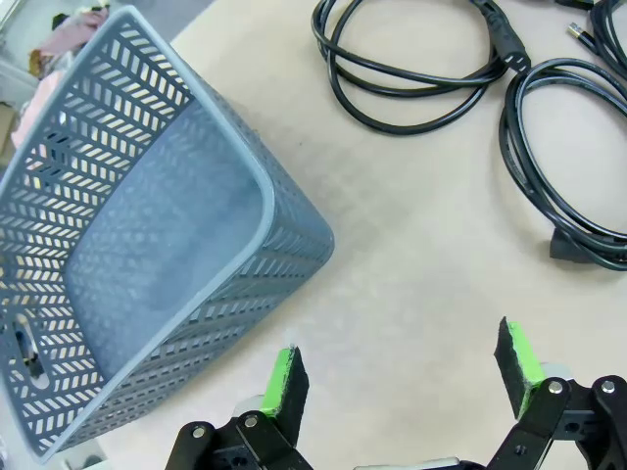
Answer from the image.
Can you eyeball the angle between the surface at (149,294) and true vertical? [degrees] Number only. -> 90
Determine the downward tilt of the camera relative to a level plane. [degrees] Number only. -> 70
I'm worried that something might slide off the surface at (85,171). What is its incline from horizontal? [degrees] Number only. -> 87
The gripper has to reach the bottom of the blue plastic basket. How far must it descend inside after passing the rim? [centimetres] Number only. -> 12.3
